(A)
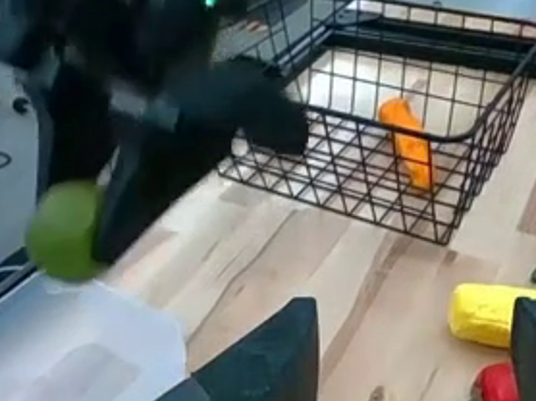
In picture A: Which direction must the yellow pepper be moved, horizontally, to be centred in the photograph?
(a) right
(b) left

b

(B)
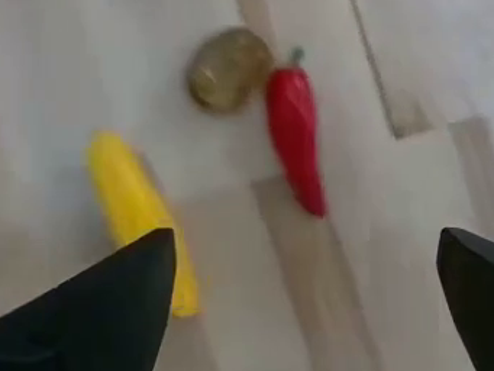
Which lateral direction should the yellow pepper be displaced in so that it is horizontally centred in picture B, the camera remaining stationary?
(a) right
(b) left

a

